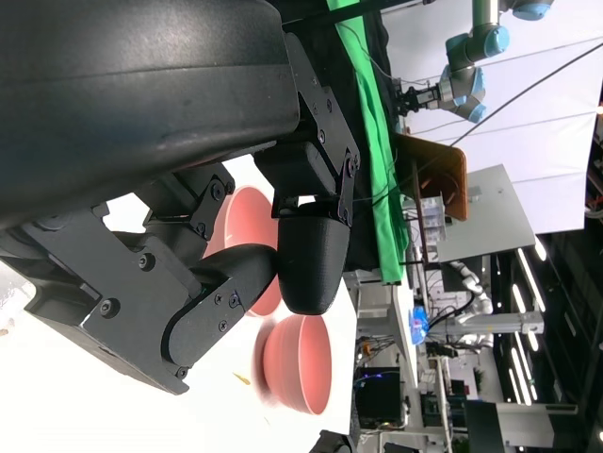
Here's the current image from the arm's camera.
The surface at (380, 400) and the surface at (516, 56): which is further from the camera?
The surface at (380, 400).

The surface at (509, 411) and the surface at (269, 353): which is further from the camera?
The surface at (509, 411).

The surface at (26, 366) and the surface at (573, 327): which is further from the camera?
The surface at (573, 327).

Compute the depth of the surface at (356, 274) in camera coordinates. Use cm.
131 cm.

